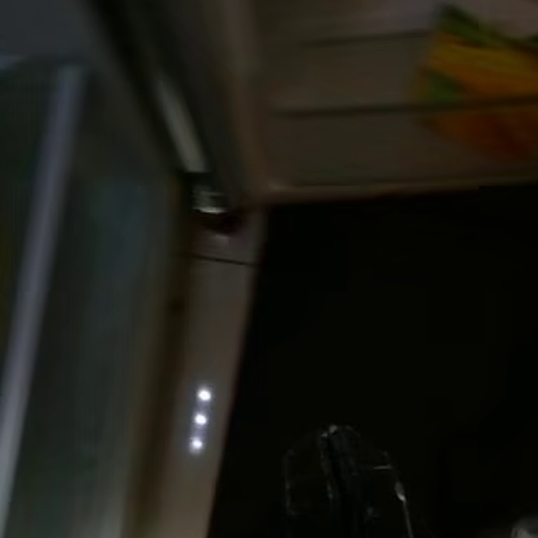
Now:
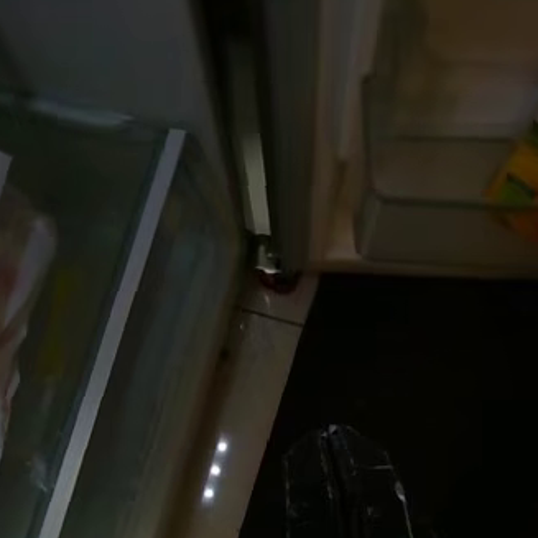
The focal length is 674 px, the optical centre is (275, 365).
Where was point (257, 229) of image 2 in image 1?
[190, 167]
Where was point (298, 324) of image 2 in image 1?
[251, 264]
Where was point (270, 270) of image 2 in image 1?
[213, 210]
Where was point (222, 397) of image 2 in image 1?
[181, 349]
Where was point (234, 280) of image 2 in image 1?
[175, 225]
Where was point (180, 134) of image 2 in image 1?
[74, 72]
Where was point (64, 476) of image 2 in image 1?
out of view
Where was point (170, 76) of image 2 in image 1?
[46, 3]
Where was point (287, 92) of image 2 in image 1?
[180, 8]
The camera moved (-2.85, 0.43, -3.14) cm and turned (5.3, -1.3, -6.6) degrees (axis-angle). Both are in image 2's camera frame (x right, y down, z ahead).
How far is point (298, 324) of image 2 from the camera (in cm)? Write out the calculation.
Same point in image 1: (251, 264)
Lens distortion: small
Corrected for the turn = (251, 264) rotated by (-5.3, 1.3, 6.6) degrees = (275, 326)
Disparity in x = 275 - 298 = -23 px
Pixels from centre = 275 - 275 = 0 px
Depth = (focal length × move right - pixels from centre × move ahead) / disparity = (674 × (-2.85) - 0 × (-3.14)) / (-23) = (-1920.9 - 0) / (-23) = -1920.9 / (-23) = 83.5 cm
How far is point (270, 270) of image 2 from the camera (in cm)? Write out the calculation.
Same point in image 1: (213, 210)
Lens distortion: small
Corrected for the turn = (213, 210) rotated by (-5.3, 1.3, 6.6) degrees = (244, 269)
Disparity in x = 244 - 270 = -26 px
Pixels from centre = 244 - 275 = -31 px
Depth = (focal length × move right - pixels from centre × move ahead) / disparity = (674 × (-2.85) - (-31) × (-3.14)) / (-26) = (-1920.9 - 97.34) / (-26) = -2018.24 / (-26) = 77.6 cm
